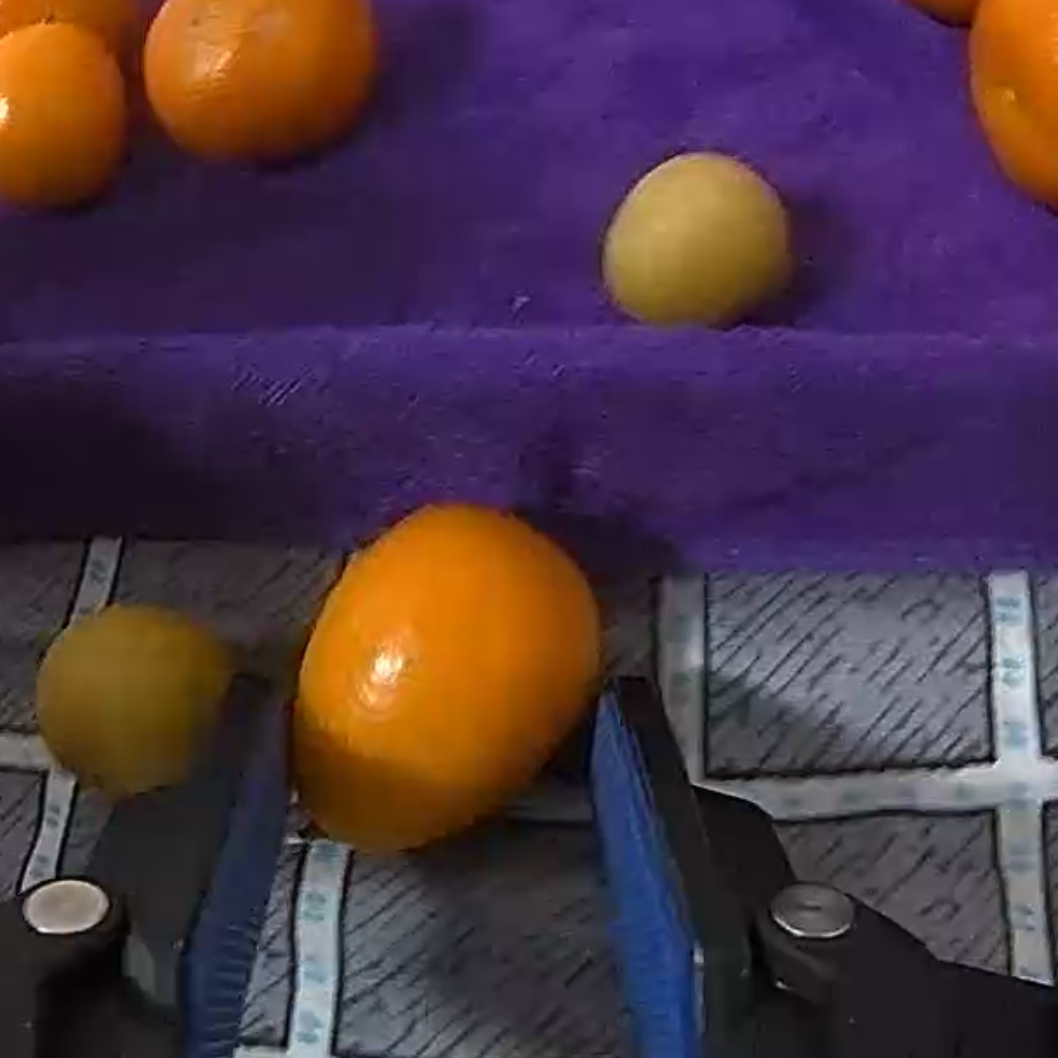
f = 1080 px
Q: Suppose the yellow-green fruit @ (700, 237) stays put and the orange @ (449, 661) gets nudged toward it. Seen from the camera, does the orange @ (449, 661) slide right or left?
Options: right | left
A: right
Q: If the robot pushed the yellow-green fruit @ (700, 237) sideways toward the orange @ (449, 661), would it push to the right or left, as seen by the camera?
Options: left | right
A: left
